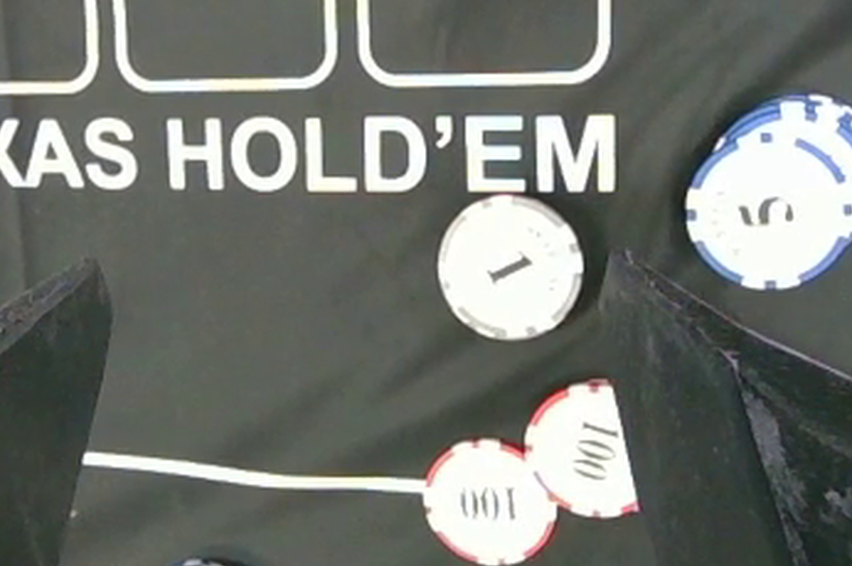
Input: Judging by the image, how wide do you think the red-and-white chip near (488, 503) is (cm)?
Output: 3.6 centimeters
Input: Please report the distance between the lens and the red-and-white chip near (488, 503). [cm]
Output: 29.1 centimeters
